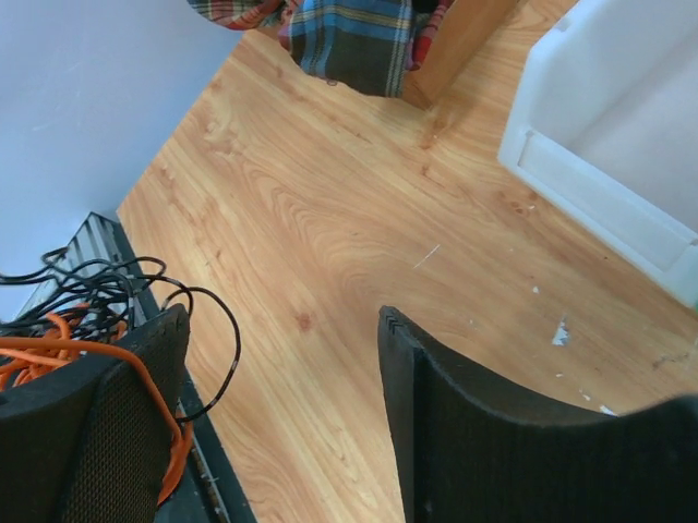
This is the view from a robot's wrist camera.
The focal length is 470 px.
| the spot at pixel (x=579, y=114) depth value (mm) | 271 |
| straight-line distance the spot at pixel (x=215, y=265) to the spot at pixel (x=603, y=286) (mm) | 313 |
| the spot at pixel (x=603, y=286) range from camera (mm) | 257 |
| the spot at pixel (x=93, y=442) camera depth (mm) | 77 |
